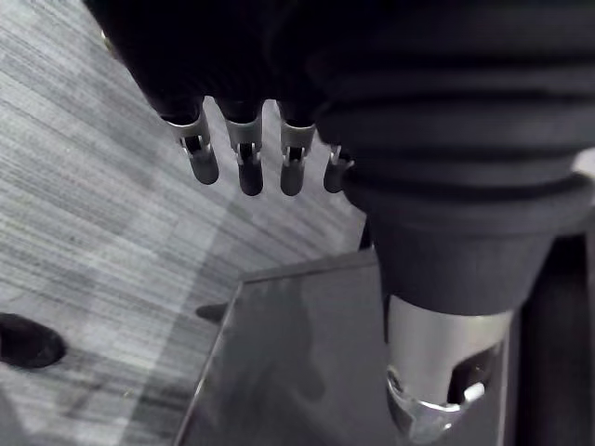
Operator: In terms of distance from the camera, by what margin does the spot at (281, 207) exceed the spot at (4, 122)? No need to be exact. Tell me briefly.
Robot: The spot at (281, 207) is 34 centimetres farther back.
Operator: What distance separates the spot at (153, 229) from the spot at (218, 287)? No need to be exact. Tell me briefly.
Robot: roughly 19 centimetres
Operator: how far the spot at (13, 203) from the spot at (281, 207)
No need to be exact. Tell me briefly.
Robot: Close to 54 centimetres.
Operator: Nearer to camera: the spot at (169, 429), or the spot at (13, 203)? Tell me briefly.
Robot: The nearer one is the spot at (13, 203).
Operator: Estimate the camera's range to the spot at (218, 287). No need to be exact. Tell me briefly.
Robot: About 66 centimetres.
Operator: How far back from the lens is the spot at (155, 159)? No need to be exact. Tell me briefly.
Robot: About 61 centimetres from the camera.
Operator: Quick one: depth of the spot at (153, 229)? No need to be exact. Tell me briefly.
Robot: Around 59 centimetres.
